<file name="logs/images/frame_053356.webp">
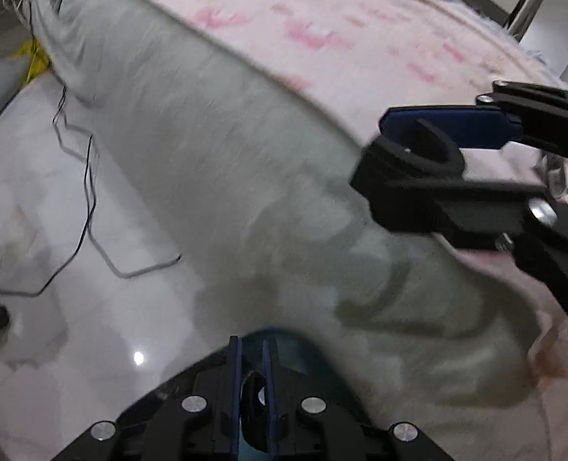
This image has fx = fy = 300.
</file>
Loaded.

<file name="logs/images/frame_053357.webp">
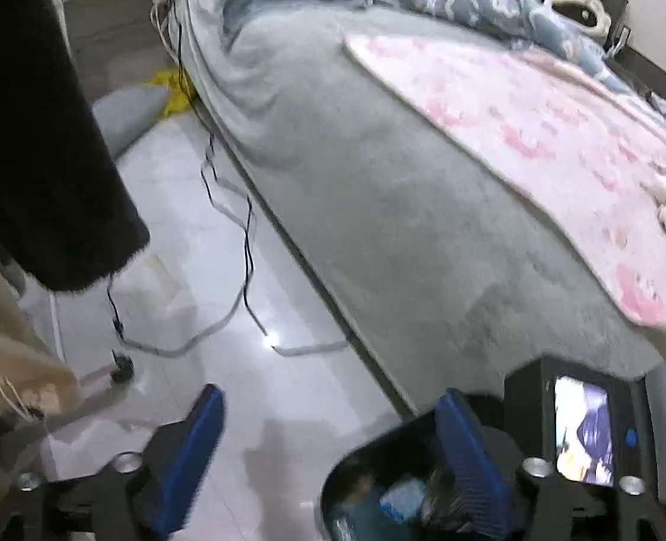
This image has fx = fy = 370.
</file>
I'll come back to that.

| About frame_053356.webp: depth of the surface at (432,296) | 160 millimeters. |
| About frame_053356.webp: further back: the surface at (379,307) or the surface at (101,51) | The surface at (101,51). |
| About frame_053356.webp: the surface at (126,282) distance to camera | 506 millimeters. |
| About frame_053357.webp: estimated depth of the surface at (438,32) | 678 millimeters. |
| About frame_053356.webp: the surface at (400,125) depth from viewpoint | 108 millimeters. |
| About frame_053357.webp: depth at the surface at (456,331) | 358 millimeters. |
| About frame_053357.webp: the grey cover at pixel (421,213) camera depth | 374 millimeters. |
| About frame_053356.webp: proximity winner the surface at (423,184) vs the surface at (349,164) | The surface at (423,184). |
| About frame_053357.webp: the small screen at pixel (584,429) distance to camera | 131 millimeters. |
